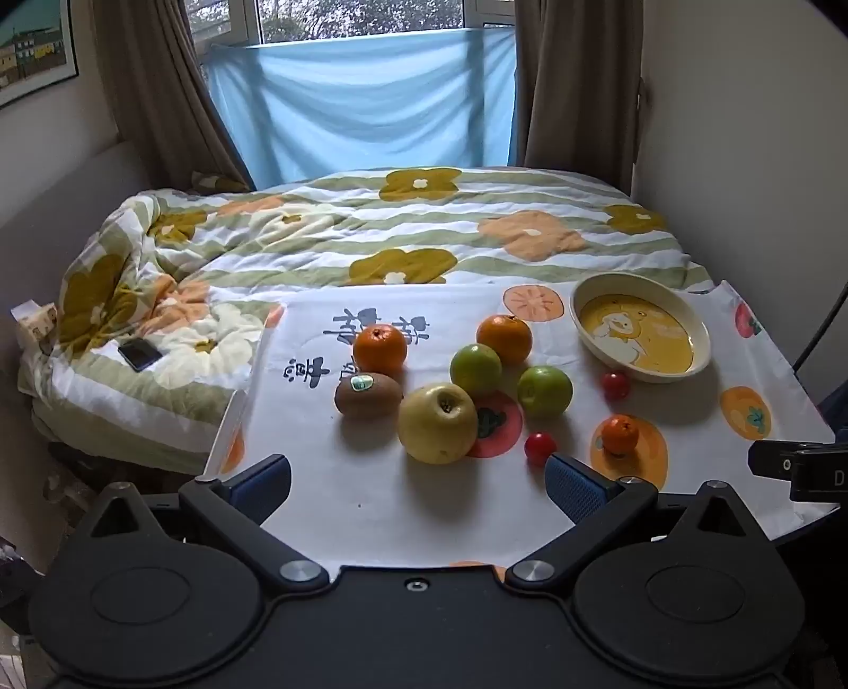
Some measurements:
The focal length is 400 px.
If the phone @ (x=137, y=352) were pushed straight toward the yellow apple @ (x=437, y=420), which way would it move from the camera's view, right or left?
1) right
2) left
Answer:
1)
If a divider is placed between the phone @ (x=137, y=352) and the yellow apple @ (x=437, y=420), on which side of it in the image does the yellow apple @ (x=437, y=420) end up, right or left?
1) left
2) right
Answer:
2)
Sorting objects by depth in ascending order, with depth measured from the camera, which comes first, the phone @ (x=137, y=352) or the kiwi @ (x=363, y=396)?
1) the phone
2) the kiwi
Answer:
2)
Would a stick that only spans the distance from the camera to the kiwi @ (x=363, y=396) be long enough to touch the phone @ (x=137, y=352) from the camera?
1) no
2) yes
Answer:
1)
